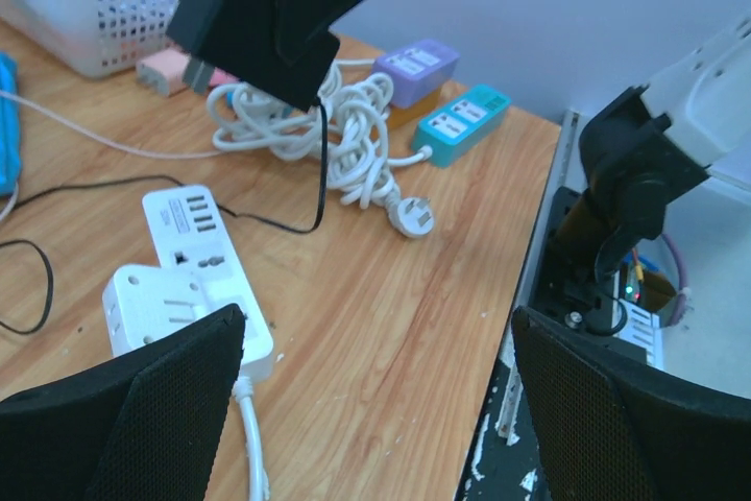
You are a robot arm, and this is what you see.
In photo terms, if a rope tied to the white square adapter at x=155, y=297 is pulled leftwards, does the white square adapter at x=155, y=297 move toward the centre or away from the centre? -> Away from the centre
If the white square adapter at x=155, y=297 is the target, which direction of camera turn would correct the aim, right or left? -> Left
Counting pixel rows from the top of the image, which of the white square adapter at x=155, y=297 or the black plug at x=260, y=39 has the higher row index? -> The white square adapter
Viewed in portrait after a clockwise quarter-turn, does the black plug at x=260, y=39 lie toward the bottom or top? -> Top
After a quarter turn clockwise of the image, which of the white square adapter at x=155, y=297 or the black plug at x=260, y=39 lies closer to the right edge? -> The black plug
